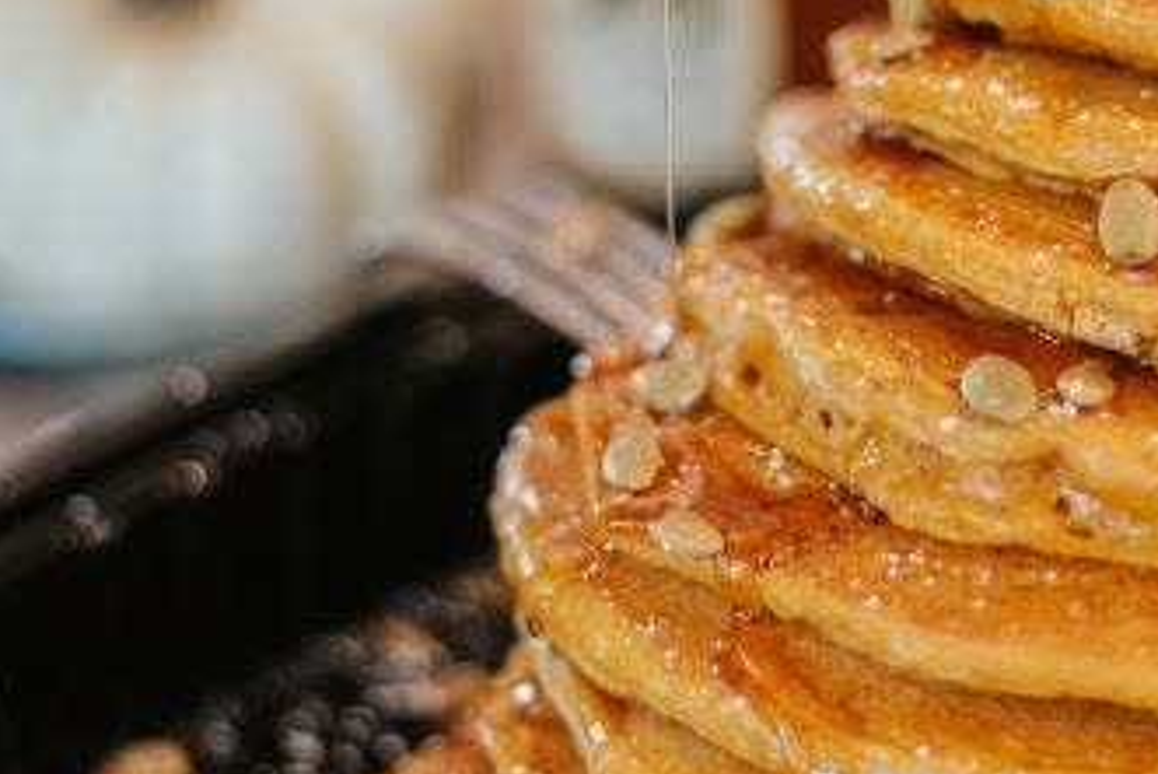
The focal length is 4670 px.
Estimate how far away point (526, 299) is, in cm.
58.8
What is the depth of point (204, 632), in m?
0.565
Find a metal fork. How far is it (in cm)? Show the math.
Position in the image: (551, 253)
Opposite edges: (414, 218), (662, 285)
Span in pixels = √((662 − 414)² + (285 − 218)²) = 257 px
Real span ≈ 3.3 cm
Depth = focal length × real span ÷ span in pixels = 4670 × 3.3 ÷ 257 = 60.0 cm
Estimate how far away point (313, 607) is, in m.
0.581
